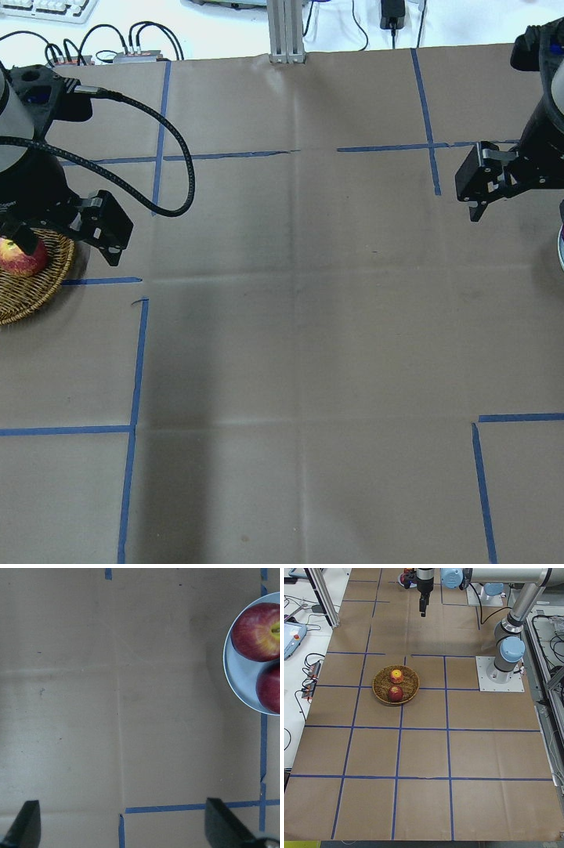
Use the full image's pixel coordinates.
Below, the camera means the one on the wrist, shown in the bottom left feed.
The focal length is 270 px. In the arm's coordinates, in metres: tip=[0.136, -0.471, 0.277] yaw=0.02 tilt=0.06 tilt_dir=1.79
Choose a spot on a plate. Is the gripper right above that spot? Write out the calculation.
Plate: pixel (240, 678)
Spot straight below the gripper: (111, 735)
Offset right in the image ≈ 0.201 m
Offset up in the image ≈ 0.085 m
Image right, in the arm's axes = (cos(yaw), sin(yaw)) = (cos(0.02), sin(0.02)) = (1.000, 0.020)
Image up, in the arm's axes = (-sin(yaw), cos(yaw)) = (-0.020, 1.000)
Move = offset right × image right + offset up × image up = 0.201 × (1.000, 0.020) + 0.085 × (-0.020, 1.000) = (0.199, 0.089) m
Target = tip + move = (0.136, -0.471) + (0.199, 0.089) = (0.335, -0.382) m
Distance to move = √(0.199² + 0.089²) = 0.218 m
Lined up (within 0.02 m)? 0.218 ≥ 0.02, so no
